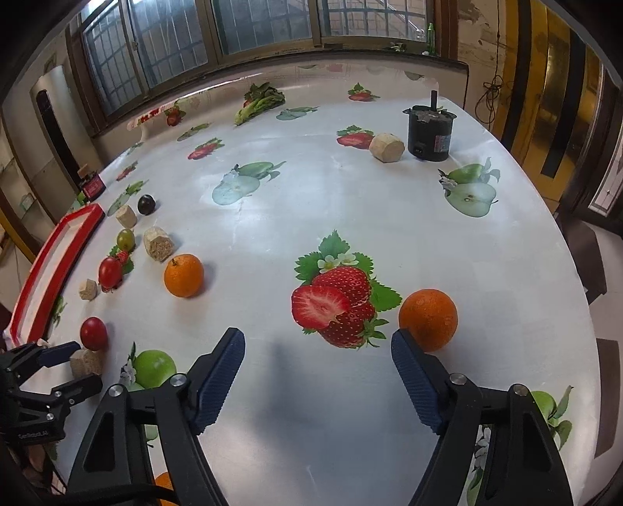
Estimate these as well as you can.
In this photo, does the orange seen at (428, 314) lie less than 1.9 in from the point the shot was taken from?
no
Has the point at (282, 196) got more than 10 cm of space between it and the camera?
yes
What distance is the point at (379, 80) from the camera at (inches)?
17.4 in
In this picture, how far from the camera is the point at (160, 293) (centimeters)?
18.3 cm
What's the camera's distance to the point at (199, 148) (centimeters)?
36.9 cm
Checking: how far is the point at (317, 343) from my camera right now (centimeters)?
14.7 cm
